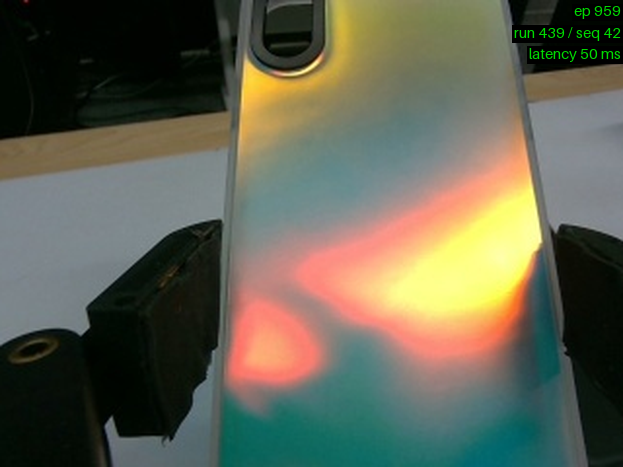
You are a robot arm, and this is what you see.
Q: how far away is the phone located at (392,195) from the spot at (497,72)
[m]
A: approx. 0.038m
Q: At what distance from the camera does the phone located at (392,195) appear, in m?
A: approx. 0.085m
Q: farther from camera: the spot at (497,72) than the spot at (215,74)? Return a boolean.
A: false
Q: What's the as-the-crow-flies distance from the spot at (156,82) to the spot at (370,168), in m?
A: approx. 1.952m
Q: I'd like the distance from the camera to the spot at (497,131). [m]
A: approx. 0.087m
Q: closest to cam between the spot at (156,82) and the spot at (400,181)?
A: the spot at (400,181)
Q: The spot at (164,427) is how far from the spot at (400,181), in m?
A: approx. 0.063m
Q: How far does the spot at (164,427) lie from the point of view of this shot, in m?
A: approx. 0.075m
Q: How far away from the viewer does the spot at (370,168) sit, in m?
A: approx. 0.086m
